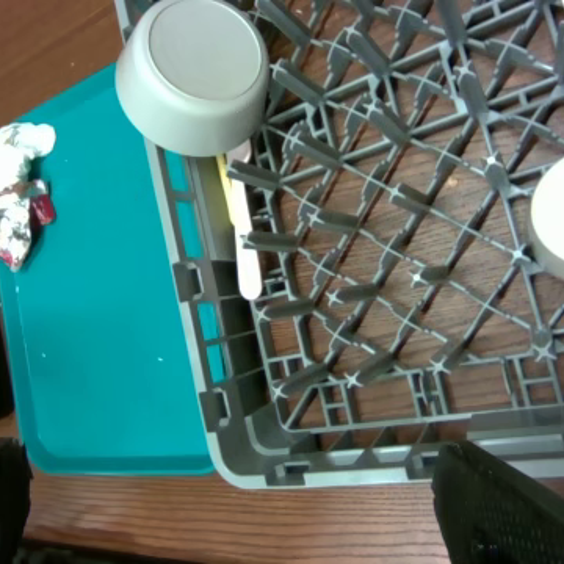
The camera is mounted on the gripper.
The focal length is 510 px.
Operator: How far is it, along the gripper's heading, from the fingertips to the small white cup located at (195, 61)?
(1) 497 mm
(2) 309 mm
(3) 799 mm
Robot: 2
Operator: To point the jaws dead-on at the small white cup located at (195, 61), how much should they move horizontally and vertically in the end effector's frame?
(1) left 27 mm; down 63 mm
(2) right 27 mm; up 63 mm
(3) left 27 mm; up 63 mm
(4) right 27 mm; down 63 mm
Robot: 3
